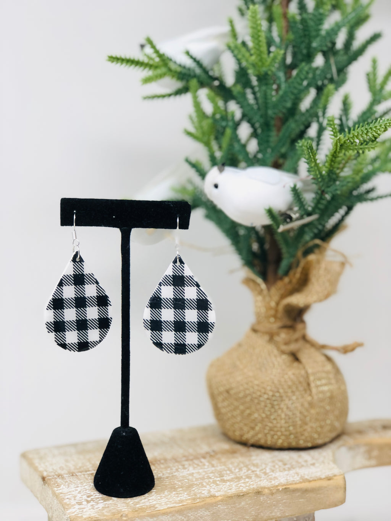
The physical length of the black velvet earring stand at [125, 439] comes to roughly 15.4 cm.
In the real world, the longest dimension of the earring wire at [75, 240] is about 2.7 cm.
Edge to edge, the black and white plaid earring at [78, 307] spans 3.4 cm.
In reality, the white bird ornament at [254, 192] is 3.3 cm wide.
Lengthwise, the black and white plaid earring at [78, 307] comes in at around 7.2 cm.
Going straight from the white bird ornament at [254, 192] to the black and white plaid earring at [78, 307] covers 11.7 cm.
